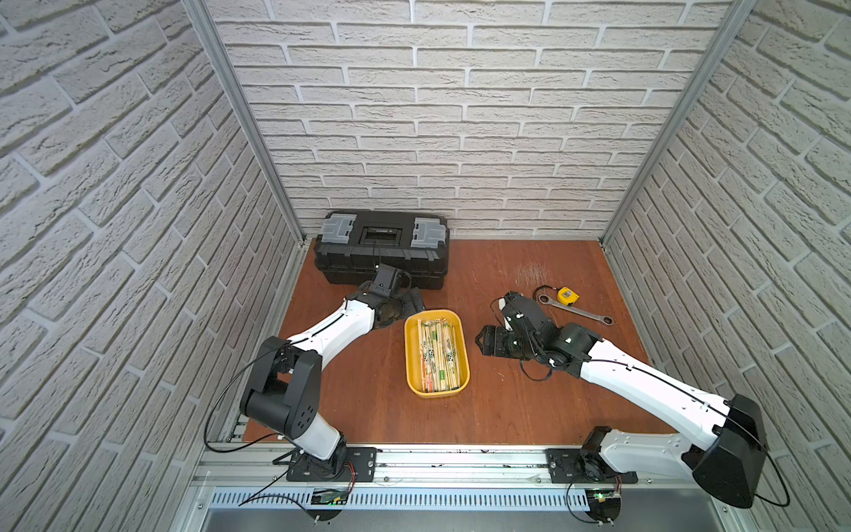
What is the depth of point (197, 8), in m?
0.700
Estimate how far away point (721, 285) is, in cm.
76.0
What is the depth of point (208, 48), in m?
0.755
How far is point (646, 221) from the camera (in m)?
1.046
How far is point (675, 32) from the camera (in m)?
0.755
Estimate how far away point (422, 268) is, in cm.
97.9
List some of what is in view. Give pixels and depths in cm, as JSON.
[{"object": "silver metal wrench", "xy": [544, 299], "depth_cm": 105.3}]
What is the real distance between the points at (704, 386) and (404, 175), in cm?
102.7
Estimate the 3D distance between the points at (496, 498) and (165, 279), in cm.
84.2
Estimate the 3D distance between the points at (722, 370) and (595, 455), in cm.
39.7
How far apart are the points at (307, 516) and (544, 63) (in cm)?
119.2
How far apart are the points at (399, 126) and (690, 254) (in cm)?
87.7
